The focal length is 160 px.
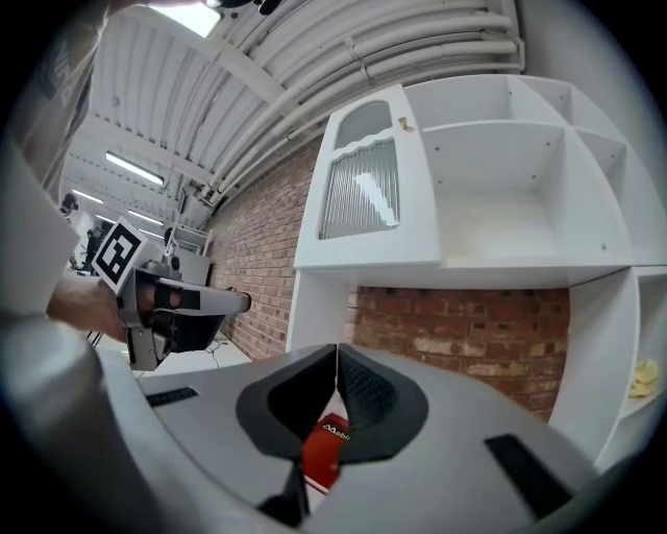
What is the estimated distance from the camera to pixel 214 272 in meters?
1.76

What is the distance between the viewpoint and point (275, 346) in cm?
79.3

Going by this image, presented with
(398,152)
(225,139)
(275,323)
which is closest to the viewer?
(398,152)

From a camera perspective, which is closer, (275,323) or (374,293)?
(374,293)

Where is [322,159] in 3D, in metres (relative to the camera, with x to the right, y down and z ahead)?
(-0.046, -0.327, 0.416)

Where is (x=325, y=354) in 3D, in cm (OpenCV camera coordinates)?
(-0.8, 5.7, 9.7)

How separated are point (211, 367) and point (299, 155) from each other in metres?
1.68

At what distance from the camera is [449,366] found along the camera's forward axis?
0.37m

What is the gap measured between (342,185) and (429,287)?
0.36 meters

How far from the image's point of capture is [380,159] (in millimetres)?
307

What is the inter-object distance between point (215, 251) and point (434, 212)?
8.574 feet

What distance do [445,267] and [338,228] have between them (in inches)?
8.35

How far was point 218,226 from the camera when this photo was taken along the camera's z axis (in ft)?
7.29

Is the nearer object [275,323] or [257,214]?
[275,323]

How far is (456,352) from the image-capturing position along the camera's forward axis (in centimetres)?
37.3

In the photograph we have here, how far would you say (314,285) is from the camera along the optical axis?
403 millimetres

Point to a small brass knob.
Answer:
(404, 125)

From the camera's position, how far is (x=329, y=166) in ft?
1.28
